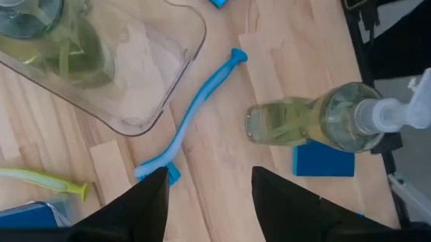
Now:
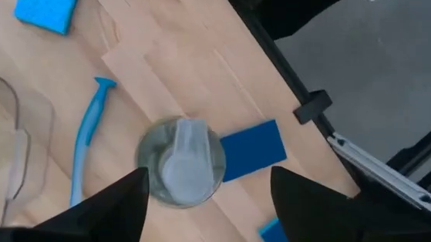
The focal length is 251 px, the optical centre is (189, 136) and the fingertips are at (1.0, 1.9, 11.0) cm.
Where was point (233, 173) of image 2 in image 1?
[303, 171]
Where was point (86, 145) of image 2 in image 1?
[204, 100]
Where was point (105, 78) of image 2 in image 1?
[243, 51]
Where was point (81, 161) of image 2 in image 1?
[195, 112]
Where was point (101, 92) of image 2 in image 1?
[233, 62]
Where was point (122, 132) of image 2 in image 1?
[230, 102]
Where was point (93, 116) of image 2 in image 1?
[220, 78]
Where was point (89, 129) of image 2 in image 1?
[212, 87]
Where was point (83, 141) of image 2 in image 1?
[204, 96]
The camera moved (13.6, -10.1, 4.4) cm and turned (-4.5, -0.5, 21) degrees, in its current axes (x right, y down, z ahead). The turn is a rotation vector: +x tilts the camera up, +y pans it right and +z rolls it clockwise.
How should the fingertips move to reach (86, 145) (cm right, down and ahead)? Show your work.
Same point in image 1: (204, 100)
Lens distortion: small
Without the rotation = (204, 100) rotated by (4.5, 0.5, -21) degrees = (189, 77)
Shift in x = 189 - 86 = 103 px
Pixels from centre = 189 - 189 = 0 px
Depth = (focal length · move right - pixels from centre · move ahead) / shift = (251 · 13.6 - 0 · 4.4) / 103 = (3413.6 - 0) / 103 = 3413.6 / 103 = 33.1 cm
Right of the camera = (x - centre x) · depth / focal length = (86 - 189) · 33.1 / 251 = -13.6 cm
Down from the camera = (y - centre y) · depth / focal length = (145 - 136) · 33.1 / 251 = 1.2 cm
From the fingertips = (right, down, depth) - fingertips = (-13.6, 1.2, 33.1) - (1.0, 1.9, 11.0) = (-14.6, -0.7, 22.1) cm
If I closed now, would that point be between the fingertips? no
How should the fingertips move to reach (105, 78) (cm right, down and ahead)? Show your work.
Same point in image 1: (243, 51)
Lens distortion: small
Without the rotation = (243, 51) rotated by (4.5, 0.5, -21) degrees = (208, 14)
Shift in x = 208 - 105 = 103 px
Pixels from centre = 208 - 189 = 19 px
Depth = (focal length · move right - pixels from centre · move ahead) / shift = (251 · 13.6 - 19 · 4.4) / 103 = (3413.6 - 83.6) / 103 = 3330 / 103 = 32.3 cm
Right of the camera ≈ -10.9 cm
Down from the camera ≈ -7.6 cm
From the fingertips = (right, down, depth) - fingertips = (-10.9, -7.6, 32.3) - (1.0, 1.9, 11.0) = (-11.9, -9.5, 21.3) cm
If I closed now, would that point be between the fingertips? no
